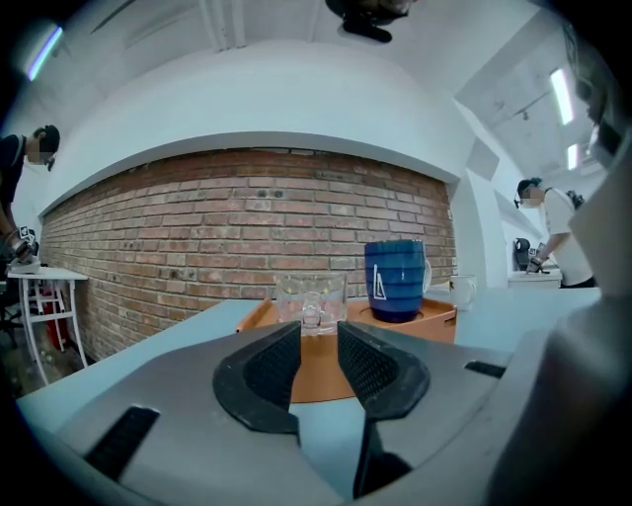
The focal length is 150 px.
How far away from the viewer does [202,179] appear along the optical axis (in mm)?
540

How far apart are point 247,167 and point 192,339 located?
668 millimetres

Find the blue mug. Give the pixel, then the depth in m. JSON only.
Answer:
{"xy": [396, 281], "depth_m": 0.145}

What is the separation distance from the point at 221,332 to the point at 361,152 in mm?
814

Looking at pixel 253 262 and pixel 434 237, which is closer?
pixel 253 262

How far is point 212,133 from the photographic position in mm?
438

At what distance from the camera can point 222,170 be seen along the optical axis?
560 millimetres

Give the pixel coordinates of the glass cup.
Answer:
(311, 298)

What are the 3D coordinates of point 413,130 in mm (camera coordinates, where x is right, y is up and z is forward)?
(526, 679, 615)

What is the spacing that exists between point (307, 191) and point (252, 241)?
0.313m

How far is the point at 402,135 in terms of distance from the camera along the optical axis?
1.939 feet

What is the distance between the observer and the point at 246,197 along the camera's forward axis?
568mm

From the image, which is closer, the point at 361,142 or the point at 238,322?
the point at 238,322

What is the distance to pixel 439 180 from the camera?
730 millimetres

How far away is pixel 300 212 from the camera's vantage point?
1.970 feet

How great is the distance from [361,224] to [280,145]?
0.502 meters

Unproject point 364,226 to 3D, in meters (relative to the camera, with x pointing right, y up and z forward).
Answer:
(0.203, 0.113, 0.643)

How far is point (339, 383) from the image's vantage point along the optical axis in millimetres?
112

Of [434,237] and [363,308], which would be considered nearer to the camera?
[363,308]
